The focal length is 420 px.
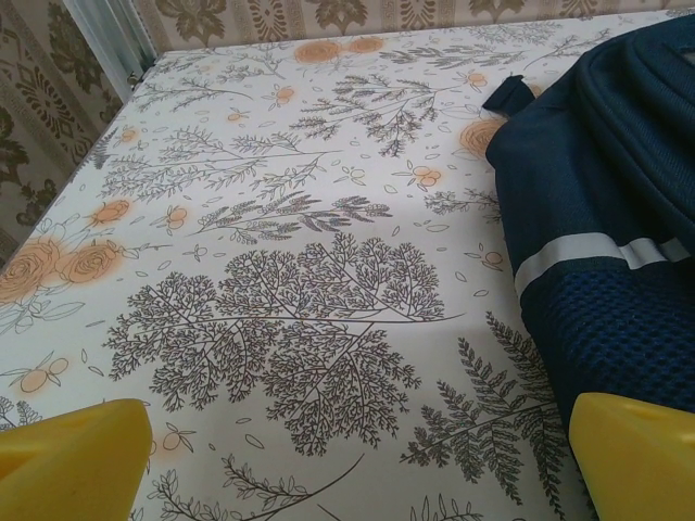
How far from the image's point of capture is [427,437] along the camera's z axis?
0.154m

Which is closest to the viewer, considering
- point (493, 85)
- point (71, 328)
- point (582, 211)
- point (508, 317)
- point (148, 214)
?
point (582, 211)

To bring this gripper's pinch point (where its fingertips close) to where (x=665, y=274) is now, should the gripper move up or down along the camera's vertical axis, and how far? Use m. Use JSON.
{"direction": "up", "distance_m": 0.030}

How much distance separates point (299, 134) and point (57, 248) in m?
0.161

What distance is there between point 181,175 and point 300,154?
7.7 centimetres

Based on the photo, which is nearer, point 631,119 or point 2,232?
point 631,119

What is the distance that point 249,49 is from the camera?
0.373 meters

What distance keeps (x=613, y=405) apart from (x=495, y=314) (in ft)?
0.332

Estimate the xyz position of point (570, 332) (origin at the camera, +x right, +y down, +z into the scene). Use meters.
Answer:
(0.068, 0.022, 0.130)

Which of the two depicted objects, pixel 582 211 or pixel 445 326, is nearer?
pixel 582 211

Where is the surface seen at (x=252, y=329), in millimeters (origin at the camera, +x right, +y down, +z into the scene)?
(-45, 31, 192)

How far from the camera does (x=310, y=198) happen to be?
241mm

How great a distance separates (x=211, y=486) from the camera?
0.498 feet

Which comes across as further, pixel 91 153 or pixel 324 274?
pixel 91 153

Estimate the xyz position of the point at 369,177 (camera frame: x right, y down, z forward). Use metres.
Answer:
(0.011, -0.049, 0.246)

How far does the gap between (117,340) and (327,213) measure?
12.0 centimetres

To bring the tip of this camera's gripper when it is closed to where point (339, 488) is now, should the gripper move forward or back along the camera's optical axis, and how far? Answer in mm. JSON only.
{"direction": "forward", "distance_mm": 53}

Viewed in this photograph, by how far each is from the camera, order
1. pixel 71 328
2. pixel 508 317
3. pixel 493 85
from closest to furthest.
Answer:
pixel 508 317, pixel 71 328, pixel 493 85

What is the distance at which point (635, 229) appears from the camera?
145 millimetres

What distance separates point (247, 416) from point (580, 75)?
8.05 inches

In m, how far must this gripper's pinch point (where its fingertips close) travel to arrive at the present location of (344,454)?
0.070

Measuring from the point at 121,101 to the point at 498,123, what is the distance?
37.7cm

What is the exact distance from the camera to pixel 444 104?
11.15 inches

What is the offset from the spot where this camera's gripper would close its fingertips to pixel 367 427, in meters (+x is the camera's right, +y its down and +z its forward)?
(0.004, 0.028, 0.065)

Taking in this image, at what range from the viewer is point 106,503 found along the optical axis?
0.260ft

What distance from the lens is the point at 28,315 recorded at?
0.696ft

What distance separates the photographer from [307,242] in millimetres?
220
